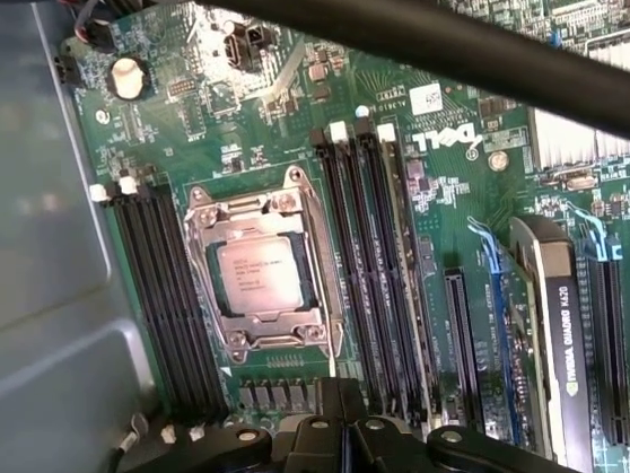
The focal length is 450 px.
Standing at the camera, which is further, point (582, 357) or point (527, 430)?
point (527, 430)

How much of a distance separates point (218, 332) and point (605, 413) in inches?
7.74

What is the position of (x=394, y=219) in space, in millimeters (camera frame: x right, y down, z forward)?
(37, -8, 210)

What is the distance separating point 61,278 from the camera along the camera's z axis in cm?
22.5

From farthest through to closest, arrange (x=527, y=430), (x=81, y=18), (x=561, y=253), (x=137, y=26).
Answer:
(x=137, y=26)
(x=81, y=18)
(x=527, y=430)
(x=561, y=253)

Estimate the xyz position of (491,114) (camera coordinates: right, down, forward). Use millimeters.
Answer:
(76, -53, 195)

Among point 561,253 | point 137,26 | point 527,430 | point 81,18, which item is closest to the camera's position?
point 561,253

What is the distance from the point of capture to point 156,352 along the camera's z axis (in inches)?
10.42

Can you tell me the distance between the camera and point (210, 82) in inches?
8.86

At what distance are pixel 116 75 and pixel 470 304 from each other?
21.4 centimetres

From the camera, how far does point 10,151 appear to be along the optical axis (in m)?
0.21

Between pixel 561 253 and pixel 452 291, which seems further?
pixel 452 291

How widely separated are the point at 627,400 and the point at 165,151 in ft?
0.84

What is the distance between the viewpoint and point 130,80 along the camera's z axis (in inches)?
9.07

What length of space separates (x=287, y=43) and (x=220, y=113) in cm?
4.8

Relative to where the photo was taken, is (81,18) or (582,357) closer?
(582,357)

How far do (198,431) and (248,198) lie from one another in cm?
14.0

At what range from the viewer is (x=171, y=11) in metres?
0.22

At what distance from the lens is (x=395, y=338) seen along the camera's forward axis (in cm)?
22.4

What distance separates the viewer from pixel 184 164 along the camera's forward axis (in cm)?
23.8

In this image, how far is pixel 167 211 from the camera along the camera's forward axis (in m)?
0.24

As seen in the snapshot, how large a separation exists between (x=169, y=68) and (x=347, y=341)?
0.555 ft

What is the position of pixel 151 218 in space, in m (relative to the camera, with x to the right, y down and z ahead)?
(-0.091, -0.010, 0.246)
